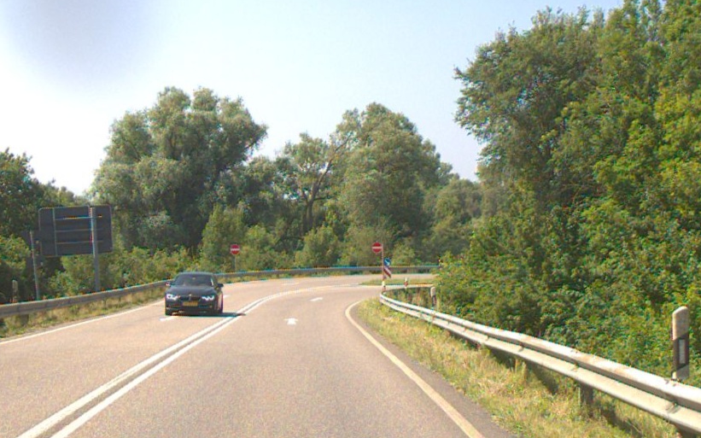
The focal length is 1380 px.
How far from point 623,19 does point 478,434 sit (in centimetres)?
4795

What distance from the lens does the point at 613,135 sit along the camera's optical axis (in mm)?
59949

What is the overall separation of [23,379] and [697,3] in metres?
44.2

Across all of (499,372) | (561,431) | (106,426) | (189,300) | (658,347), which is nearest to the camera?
(561,431)

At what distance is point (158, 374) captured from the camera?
19.9m

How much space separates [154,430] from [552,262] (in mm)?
31330

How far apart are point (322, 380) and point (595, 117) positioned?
45887 millimetres

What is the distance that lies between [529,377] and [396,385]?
5.97 feet

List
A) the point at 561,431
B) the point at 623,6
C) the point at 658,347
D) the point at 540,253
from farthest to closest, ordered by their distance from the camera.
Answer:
the point at 623,6 > the point at 540,253 > the point at 658,347 > the point at 561,431

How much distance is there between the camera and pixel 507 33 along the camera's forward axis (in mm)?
72641

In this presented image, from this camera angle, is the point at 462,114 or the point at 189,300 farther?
the point at 462,114

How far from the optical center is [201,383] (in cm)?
1841

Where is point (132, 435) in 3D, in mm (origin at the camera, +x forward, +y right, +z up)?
(12612, -2011, -1903)

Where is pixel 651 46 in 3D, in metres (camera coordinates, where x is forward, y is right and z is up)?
(56.21, 12.16, 6.64)

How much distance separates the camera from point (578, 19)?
69836mm

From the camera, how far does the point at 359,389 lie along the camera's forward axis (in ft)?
58.6

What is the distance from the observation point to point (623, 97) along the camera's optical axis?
5585 centimetres

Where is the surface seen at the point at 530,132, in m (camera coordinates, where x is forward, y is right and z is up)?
(67.99, 8.82, 4.01)

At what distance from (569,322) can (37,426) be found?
1140 inches

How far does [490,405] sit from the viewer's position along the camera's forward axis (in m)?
15.5

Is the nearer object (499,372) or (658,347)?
(499,372)

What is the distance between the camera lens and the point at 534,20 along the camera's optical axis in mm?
73586
